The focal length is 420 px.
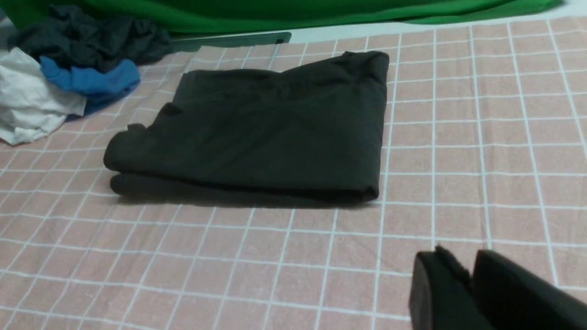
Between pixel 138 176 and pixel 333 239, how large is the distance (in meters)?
0.247

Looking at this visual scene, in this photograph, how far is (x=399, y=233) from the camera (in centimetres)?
40.6

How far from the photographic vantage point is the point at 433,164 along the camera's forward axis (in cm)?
45.0

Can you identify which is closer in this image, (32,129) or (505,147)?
(505,147)

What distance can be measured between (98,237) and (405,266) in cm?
35.5

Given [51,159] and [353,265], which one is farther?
[51,159]

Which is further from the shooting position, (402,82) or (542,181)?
(402,82)

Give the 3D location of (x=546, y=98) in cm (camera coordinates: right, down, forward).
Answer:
(27.7, -8.4, 47.3)

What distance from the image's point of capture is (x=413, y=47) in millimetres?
592

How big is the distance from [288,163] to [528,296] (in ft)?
1.240

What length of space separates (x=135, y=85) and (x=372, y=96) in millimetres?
418

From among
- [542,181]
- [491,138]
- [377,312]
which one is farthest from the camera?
[491,138]

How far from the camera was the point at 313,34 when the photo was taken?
67.9cm

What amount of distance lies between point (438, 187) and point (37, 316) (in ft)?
1.451

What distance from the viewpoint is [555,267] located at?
0.351 metres

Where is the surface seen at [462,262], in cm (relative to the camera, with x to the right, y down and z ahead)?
(3.8, 2.1, 9.9)

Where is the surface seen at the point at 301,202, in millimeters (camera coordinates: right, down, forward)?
(0, 33, 454)

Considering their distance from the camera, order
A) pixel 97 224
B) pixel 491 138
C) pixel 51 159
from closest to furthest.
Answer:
pixel 491 138
pixel 97 224
pixel 51 159

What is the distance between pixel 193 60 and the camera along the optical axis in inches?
27.63

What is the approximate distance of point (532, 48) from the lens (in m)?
0.533

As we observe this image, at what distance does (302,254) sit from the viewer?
41.6 centimetres

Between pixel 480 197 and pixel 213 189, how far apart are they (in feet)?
0.929

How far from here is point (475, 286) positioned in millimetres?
90
